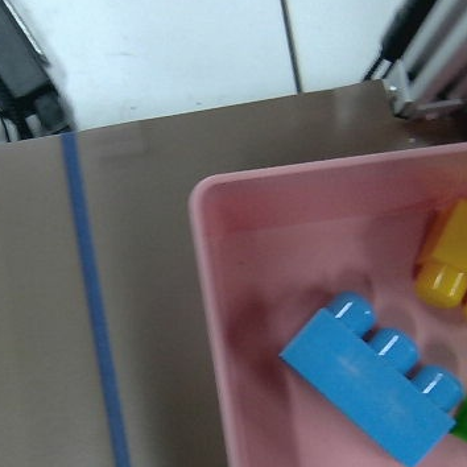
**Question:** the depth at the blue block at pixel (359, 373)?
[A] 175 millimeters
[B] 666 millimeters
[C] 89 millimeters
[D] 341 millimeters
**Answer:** [D]

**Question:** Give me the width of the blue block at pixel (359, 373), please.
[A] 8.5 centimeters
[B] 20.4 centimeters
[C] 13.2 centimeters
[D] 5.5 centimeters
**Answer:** [D]

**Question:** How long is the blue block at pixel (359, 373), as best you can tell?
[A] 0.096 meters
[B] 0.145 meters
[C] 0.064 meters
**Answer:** [A]

